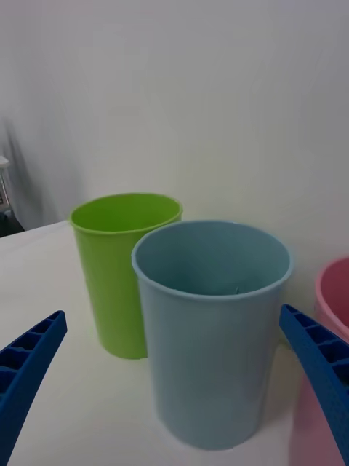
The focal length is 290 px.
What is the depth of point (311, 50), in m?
0.308
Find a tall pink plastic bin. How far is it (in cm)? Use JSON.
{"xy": [311, 422], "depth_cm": 25.0}
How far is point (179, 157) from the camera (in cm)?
54.5
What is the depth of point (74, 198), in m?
1.164
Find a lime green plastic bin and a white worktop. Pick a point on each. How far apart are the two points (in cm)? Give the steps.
Lime green plastic bin: pixel (123, 269), depth ≈ 37.0 cm
White worktop: pixel (73, 408), depth ≈ 37.8 cm
Gap across the image ≈ 20.0 cm
Depth gap = 37.8 - 37.0 = 0.8 cm
Total distance = √(gap across the image² + depth gap²) = √(20.0² + 0.8²) = 20.0 cm
